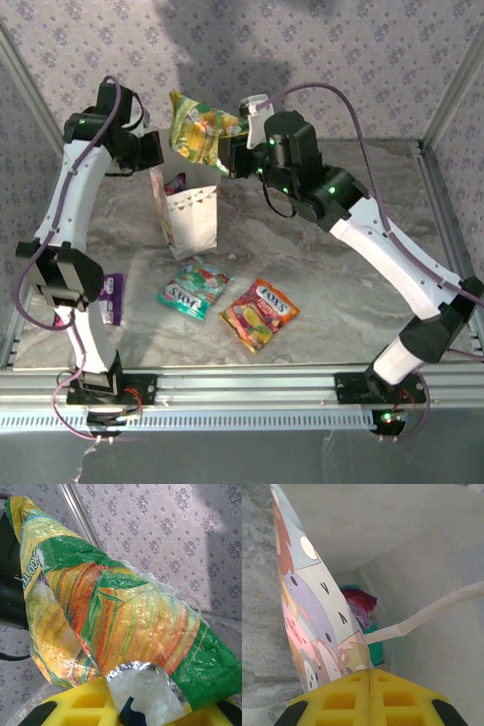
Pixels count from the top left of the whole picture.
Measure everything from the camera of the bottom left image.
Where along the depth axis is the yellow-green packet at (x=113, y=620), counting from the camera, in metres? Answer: ~0.065 metres
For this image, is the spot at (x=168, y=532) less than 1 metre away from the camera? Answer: Yes
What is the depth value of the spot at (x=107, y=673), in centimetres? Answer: ~6.2 centimetres
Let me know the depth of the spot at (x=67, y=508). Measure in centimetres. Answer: ~66.5 centimetres
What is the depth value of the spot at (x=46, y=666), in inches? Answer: ~4.5 inches
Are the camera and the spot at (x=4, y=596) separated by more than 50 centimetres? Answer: No
